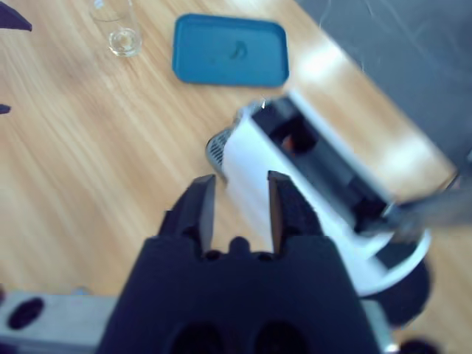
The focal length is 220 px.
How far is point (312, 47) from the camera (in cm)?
49.0
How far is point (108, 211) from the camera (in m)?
0.37
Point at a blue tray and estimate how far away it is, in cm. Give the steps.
Pixel: (218, 51)
Edge pixels: (173, 47), (287, 54)
Size in the image = sqrt((287 - 173)^2 + (54 - 47)^2) = 114 px
Real size ≈ 24.1 cm
Distance from the camera = focal length * real size / size in the image = 220 * 24.1 / 114 = 46.5 cm
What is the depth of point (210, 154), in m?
0.39
